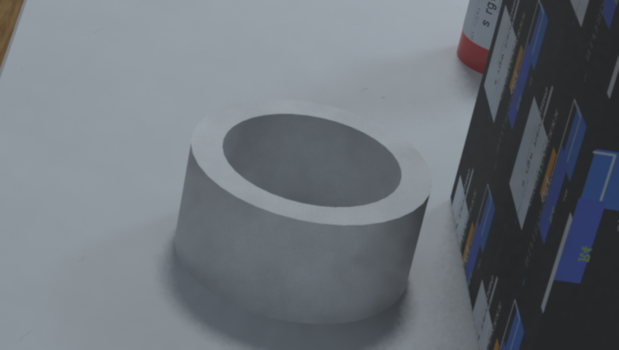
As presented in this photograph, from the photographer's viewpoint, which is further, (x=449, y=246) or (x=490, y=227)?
(x=449, y=246)

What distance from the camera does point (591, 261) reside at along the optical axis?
57.5cm

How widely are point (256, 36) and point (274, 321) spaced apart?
0.267m

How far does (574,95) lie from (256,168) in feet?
0.605

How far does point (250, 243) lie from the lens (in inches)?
25.77

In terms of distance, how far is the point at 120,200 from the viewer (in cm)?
72.3

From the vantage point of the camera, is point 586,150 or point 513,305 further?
point 513,305

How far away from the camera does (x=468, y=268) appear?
718 millimetres

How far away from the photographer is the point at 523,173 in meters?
0.644

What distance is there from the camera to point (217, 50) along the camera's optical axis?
87.0 centimetres

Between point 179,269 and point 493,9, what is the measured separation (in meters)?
0.285

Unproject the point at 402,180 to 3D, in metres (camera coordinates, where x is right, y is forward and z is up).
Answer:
(0.039, 0.686, -0.002)

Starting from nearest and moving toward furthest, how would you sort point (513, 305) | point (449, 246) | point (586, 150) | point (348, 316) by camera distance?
point (586, 150)
point (513, 305)
point (348, 316)
point (449, 246)

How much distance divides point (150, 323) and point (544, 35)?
0.627ft

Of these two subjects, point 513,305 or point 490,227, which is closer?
point 513,305

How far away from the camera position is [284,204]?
2.137 feet

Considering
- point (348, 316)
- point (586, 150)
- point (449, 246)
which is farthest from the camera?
point (449, 246)

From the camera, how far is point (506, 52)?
0.706m

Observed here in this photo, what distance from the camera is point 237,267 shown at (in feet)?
2.172

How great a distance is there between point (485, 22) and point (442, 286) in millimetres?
228

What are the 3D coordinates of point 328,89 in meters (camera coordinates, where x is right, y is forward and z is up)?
(0.010, 0.855, 0.044)

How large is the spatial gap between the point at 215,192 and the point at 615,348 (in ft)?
0.557

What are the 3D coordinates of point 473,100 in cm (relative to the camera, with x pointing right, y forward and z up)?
(8.7, 87.6, 4.0)
